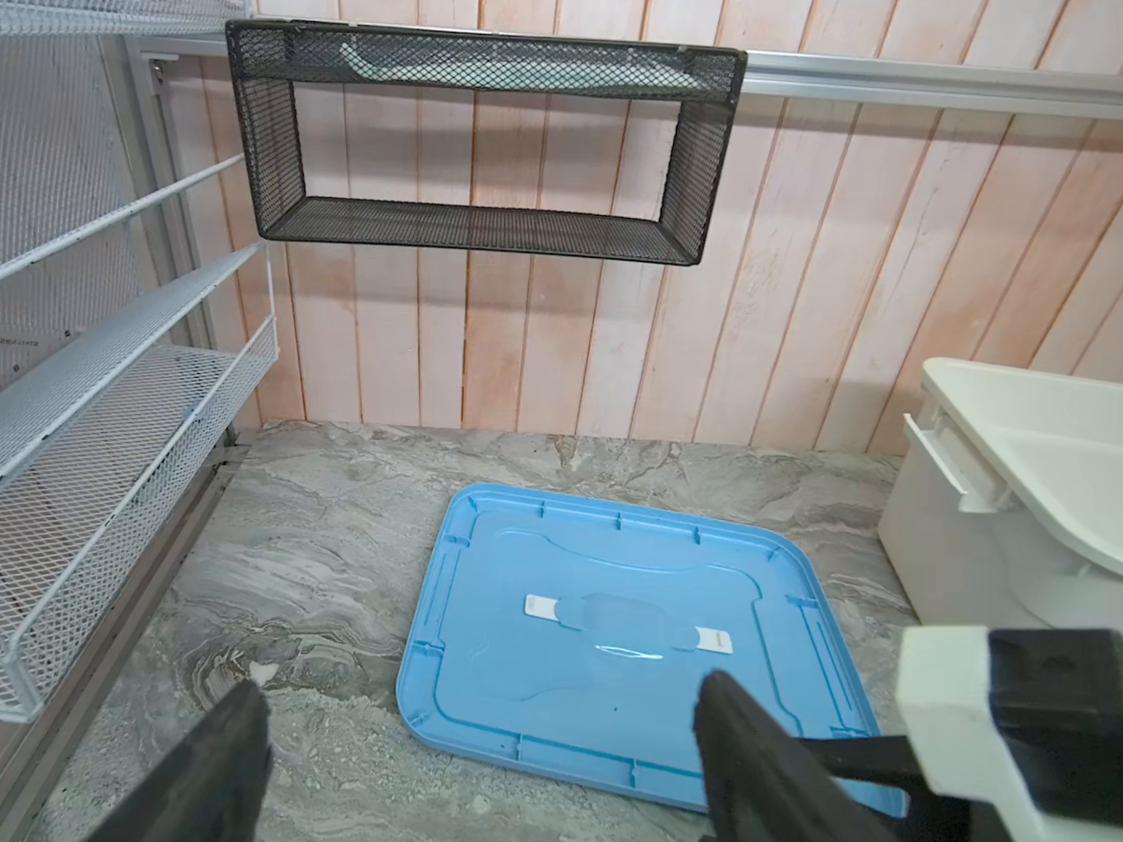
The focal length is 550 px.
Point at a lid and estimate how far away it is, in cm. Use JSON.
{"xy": [586, 602], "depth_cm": 46.5}
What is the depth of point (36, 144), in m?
0.39
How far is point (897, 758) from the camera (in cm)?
19.8
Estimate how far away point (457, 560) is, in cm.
49.1
